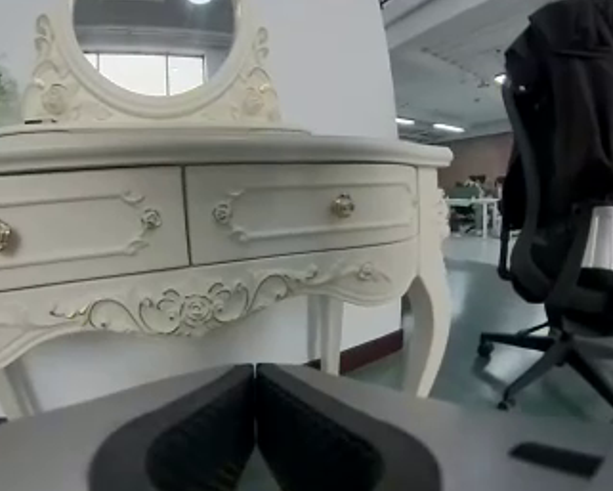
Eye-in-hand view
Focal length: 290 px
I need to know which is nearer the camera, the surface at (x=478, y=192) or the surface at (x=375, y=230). the surface at (x=375, y=230)
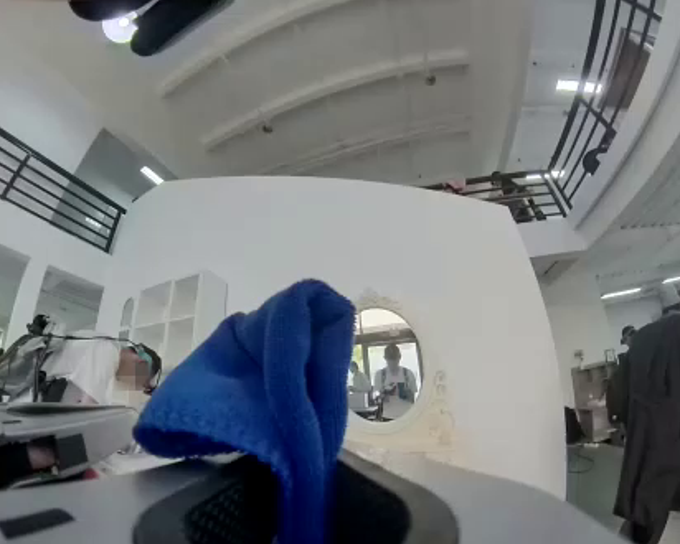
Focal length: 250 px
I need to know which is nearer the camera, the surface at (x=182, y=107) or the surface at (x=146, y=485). the surface at (x=146, y=485)
